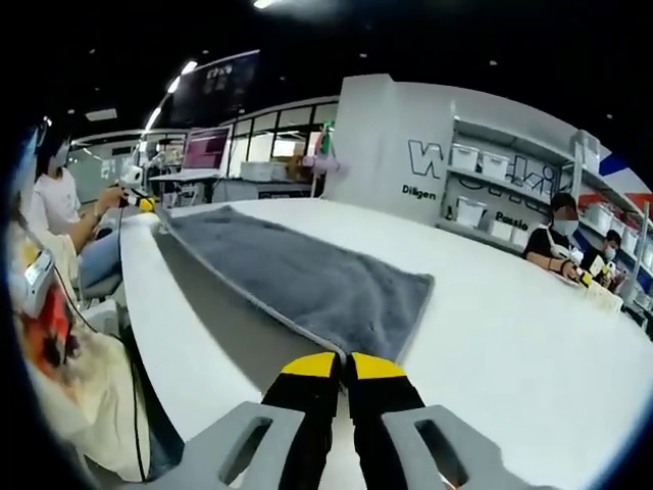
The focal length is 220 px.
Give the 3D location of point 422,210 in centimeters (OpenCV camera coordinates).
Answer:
(109.0, -58.0, 264.2)

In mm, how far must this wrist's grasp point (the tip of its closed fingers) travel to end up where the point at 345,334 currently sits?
89

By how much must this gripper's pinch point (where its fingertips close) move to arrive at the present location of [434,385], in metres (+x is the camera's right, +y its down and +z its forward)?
(0.077, 0.066, 0.033)

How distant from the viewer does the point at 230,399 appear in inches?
4.76

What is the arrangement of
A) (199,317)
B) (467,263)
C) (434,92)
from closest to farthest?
(199,317) < (467,263) < (434,92)

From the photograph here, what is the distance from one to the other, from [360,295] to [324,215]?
613 mm

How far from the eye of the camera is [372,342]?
0.20 m

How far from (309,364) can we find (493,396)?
0.19 metres

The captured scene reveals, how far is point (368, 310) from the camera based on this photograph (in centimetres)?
25.5

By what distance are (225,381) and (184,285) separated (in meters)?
0.18

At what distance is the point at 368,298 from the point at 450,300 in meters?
0.16

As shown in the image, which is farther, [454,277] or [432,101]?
[432,101]

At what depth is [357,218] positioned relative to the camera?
2.908ft

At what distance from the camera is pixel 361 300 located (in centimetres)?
27.5

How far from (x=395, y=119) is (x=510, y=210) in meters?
1.92

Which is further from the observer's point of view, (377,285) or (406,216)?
(406,216)

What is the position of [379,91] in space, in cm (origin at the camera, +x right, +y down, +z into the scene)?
(56.1, -232.5, 238.2)

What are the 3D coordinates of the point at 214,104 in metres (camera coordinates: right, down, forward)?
(-0.600, -0.725, 0.718)

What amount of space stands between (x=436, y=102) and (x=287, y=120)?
330.9cm

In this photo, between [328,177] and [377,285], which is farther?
[328,177]

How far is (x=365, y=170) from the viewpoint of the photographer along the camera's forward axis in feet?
9.20

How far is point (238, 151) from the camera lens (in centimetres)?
510.1

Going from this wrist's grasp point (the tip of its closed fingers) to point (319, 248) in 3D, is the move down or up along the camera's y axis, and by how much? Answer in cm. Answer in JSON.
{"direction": "up", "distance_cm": 6.9}

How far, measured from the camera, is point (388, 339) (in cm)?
21.3

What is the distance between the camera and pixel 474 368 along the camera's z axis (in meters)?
0.18

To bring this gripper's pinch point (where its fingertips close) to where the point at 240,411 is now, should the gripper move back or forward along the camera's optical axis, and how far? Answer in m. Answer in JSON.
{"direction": "back", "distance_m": 0.070}

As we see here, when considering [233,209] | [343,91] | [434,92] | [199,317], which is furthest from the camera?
[343,91]
